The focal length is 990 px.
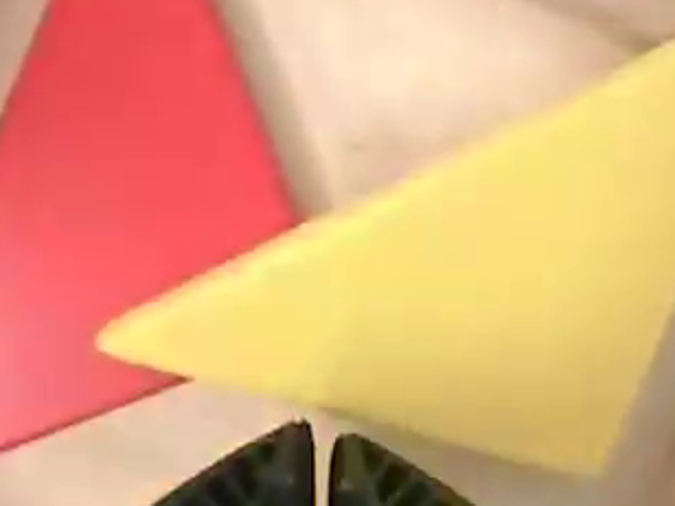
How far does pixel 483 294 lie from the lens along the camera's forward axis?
0.459 feet

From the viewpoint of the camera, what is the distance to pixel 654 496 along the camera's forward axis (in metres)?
0.146

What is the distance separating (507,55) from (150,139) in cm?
5.1

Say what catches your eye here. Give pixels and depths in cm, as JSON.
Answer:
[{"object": "big yellow triangle", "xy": [502, 292], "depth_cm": 14.0}, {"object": "big red triangle", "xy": [84, 261], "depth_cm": 14.2}]

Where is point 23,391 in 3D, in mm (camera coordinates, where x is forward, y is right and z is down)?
(143, -45, 20)

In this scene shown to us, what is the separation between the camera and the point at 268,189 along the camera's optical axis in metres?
0.140

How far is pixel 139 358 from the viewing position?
0.460 ft

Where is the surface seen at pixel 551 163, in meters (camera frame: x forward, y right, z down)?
(0.137, 0.029, -0.012)

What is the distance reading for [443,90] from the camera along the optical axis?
0.464 ft

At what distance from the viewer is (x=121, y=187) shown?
141 millimetres

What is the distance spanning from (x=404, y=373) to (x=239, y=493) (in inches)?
1.50

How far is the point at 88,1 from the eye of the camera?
13.8cm

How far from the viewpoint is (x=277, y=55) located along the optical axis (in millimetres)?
141

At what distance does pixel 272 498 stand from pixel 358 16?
6.8 cm

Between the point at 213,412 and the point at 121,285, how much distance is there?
23 mm
